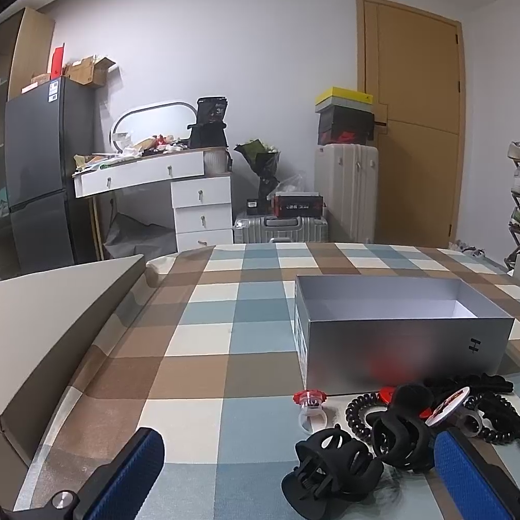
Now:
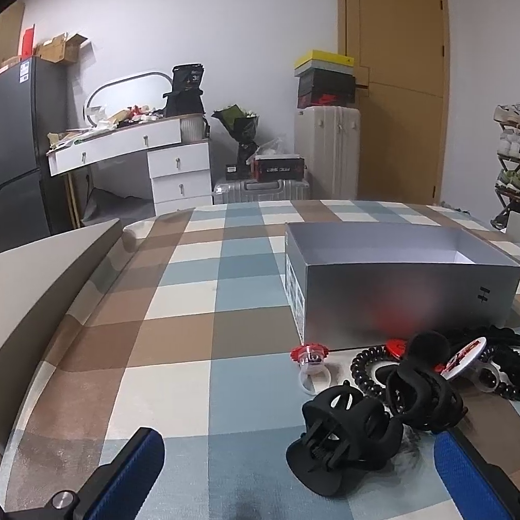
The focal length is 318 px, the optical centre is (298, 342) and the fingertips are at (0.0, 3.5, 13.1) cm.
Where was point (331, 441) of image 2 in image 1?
[319, 474]
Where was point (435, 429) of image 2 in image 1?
[416, 468]
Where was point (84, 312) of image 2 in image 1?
[108, 344]
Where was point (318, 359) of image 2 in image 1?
[316, 403]
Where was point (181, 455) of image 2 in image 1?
[192, 479]
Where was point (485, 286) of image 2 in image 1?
[476, 338]
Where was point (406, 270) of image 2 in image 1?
[400, 325]
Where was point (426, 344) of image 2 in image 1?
[410, 395]
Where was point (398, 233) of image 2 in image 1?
[400, 286]
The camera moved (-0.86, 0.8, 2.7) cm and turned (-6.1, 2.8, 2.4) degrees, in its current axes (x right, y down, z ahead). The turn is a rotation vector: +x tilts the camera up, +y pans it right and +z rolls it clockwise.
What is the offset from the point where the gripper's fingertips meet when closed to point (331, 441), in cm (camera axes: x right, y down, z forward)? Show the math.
In image 1: (319, 474)
Lens distortion: small
Corrected for the turn = (319, 474) rotated by (6.1, -2.8, -2.4) degrees = (308, 435)
Shift in x = 308 − 331 = -23 px
Pixels from centre = 308 − 298 = 10 px
Depth = (focal length × move right − pixels from centre × move ahead) ÷ shift = (318 × (-0.86) − 10 × 2.7) ÷ (-23) = (-273.48 − 27) ÷ (-23) = -300.48 ÷ (-23) = 13.1 cm
Right of the camera ≈ 1.4 cm
Down from the camera ≈ 4.2 cm
From the fingertips = (right, down, depth) − fingertips = (1.4, 4.2, 13.1) − (0.0, 3.5, 13.1) = (1.4, 0.7, 0.0) cm
If I closed now, would that point be between the fingertips? yes
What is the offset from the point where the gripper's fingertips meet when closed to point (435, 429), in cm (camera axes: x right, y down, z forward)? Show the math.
In image 1: (416, 468)
Lens distortion: significant, but it mostly cancels in the depth
Corrected for the turn = (416, 468) rotated by (6.1, -2.8, -2.4) degrees = (399, 424)
Shift in x = 399 − 435 = -36 px
Pixels from centre = 399 − 298 = 101 px
Depth = (focal length × move right − pixels from centre × move ahead) ÷ shift = (318 × (-0.86) − 101 × 2.7) ÷ (-36) = (-273.48 − 272.7) ÷ (-36) = -546.18 ÷ (-36) = 15.2 cm
Right of the camera ≈ 7.2 cm
Down from the camera ≈ 4.6 cm
From the fingertips = (right, down, depth) − fingertips = (7.2, 4.6, 15.2) − (0.0, 3.5, 13.1) = (7.2, 1.1, 2.1) cm
If I closed now, would that point be between the fingertips? no
